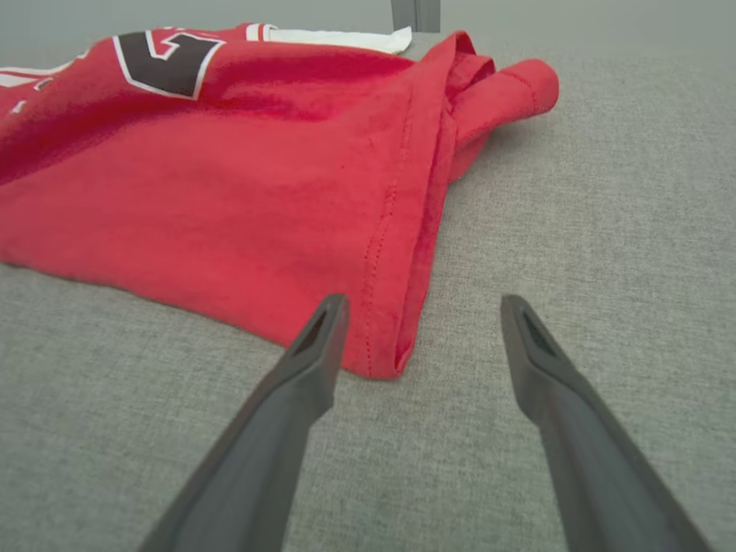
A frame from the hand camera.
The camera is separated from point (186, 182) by 18.2 cm.
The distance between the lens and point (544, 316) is 13.4 cm.
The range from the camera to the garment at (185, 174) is 18.4 cm.
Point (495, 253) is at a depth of 15.2 cm.
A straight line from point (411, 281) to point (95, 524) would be 12.5 cm long.
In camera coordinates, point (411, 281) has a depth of 14.0 cm.
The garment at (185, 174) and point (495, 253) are 14.3 cm apart.
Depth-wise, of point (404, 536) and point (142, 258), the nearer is point (404, 536).
